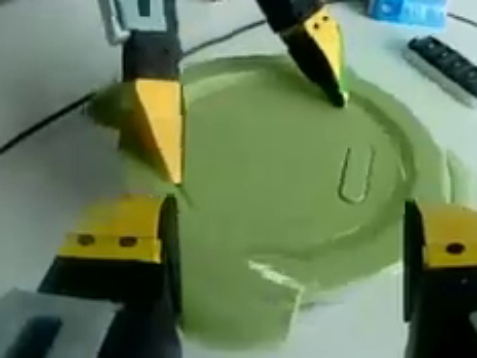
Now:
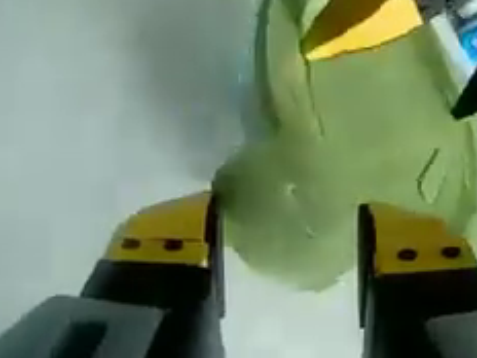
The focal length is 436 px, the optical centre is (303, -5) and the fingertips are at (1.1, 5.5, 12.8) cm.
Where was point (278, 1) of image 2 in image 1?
[125, 151]
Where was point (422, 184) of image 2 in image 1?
[341, 190]
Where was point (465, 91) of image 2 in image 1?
[313, 79]
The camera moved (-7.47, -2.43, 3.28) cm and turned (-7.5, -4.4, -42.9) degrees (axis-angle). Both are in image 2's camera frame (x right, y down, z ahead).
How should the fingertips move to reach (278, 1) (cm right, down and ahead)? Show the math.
Match in image 1: (125, 151)
Lens distortion: too large to triangulate
Depth by eye: about 16.7 cm
Right of the camera = (x - centre x) * depth / focal length = (278 - 303) * 16.7 / 436 = -1.0 cm
Down from the camera = (y - centre y) * depth / focal length = (1 - (-5)) * 16.7 / 436 = 0.2 cm
Offset = (right, down, depth) - fingertips = (-1.0, 0.2, 16.7) - (1.1, 5.5, 12.8) = (-2.1, -5.3, 3.9) cm
Between the fingers? no
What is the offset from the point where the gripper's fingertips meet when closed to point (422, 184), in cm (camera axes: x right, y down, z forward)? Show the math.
Match in image 1: (341, 190)
Lens distortion: too large to triangulate
Depth by eye: about 17.7 cm
Right of the camera: about 5.3 cm
Down from the camera: about 8.4 cm
Offset = (right, down, depth) - fingertips = (5.3, 8.4, 17.7) - (1.1, 5.5, 12.8) = (4.2, 2.9, 4.9) cm
Between the fingers? no
